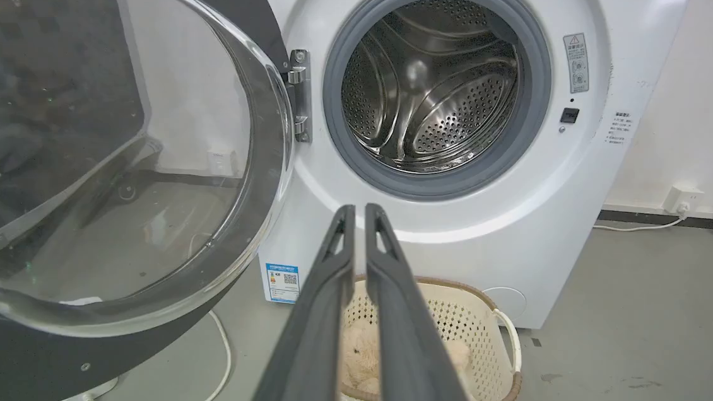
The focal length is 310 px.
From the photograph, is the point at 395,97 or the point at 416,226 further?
the point at 395,97

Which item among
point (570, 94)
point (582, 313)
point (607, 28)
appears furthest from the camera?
point (582, 313)

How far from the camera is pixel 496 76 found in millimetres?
708

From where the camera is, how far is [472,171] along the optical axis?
0.519 m

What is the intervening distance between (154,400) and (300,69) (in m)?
0.619

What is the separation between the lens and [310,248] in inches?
23.83

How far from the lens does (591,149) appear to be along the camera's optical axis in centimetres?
44.3

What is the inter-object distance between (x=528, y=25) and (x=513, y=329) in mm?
445

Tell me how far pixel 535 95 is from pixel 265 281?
0.610 m

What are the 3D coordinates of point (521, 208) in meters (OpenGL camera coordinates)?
(0.283, -0.014, -0.518)

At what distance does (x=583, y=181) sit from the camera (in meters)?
0.467

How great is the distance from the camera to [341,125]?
0.497 metres

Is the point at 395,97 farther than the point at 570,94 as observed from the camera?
Yes

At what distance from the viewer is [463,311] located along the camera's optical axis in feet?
1.958

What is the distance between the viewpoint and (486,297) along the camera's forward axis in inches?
21.93

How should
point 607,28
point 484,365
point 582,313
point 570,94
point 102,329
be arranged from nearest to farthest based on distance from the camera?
point 102,329 < point 607,28 < point 570,94 < point 484,365 < point 582,313

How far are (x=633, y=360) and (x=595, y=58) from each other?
63.7 centimetres

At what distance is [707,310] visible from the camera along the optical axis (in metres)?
0.717

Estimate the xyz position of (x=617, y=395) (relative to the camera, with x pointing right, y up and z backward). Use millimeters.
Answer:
(501, -376, -552)

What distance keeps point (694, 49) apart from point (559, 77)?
2.652ft

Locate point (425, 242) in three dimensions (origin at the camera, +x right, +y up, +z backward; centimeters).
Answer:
(12.7, -7.8, -56.6)

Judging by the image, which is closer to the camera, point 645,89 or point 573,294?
point 645,89

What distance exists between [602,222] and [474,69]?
0.800 meters
